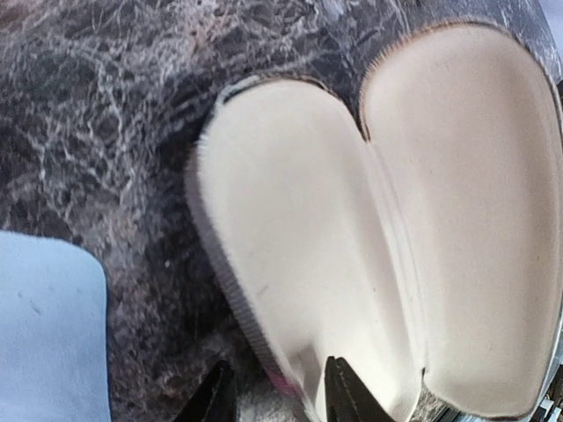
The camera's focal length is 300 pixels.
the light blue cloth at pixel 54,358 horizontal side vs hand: left
